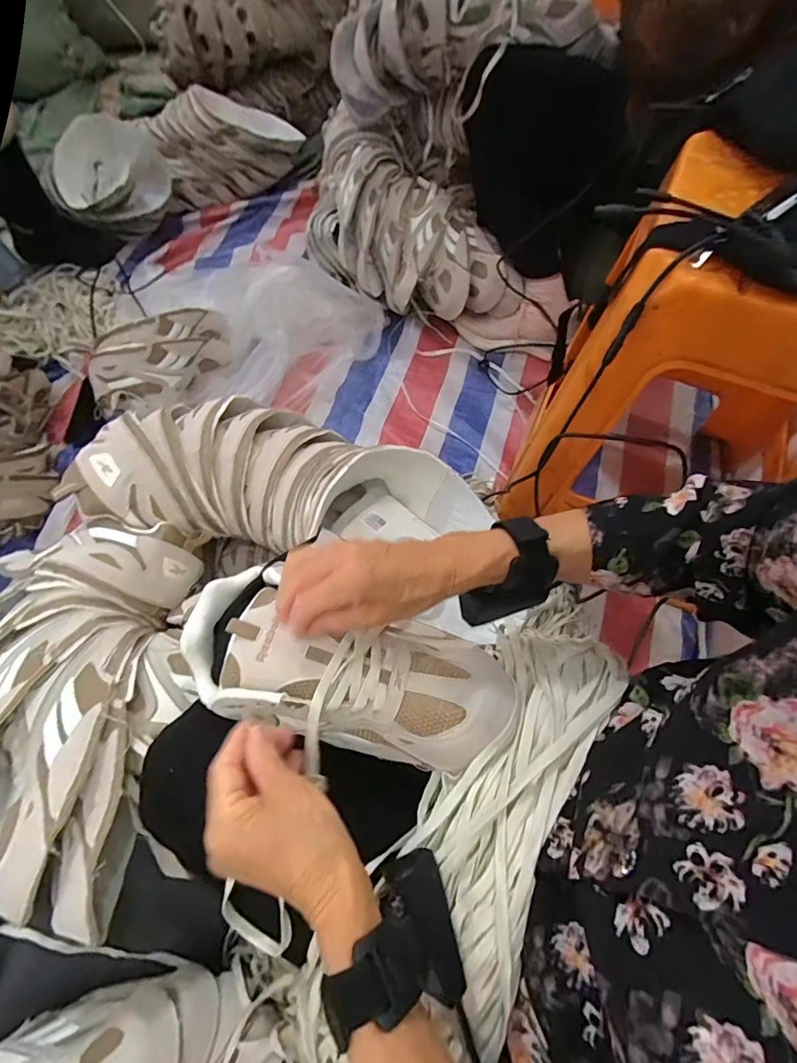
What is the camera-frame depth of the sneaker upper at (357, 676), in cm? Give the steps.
Opposite edges: (189, 614), (493, 741)
True size across the view: about 26.7 cm
Apparent size = sqrt((493 - 189)^2 + (741 - 614)^2) = 329 px
Focal length: about 460 px
Depth = focal length * true size / apparent size = 460 * 26.7 / 329 = 37.3 cm
